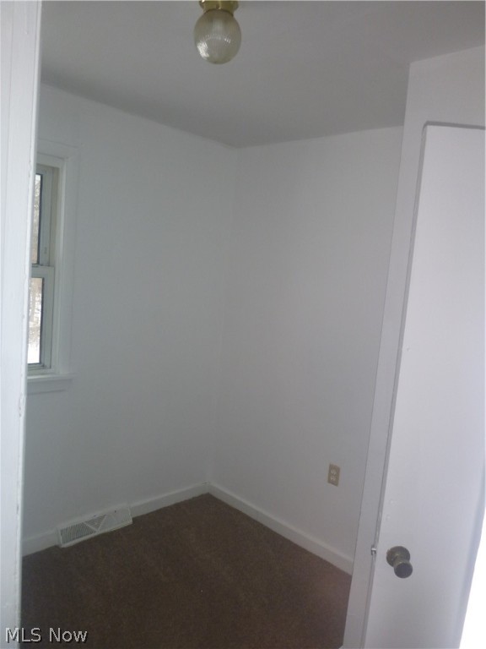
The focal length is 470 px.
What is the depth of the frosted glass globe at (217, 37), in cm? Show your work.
Opposite edges: (218, 1), (218, 65)
Real size ≈ 20.6 cm
Apparent size = 65 - 1 = 64 px
Depth = focal length · real size / apparent size = 470 · 20.6 / 64 = 151.3 cm
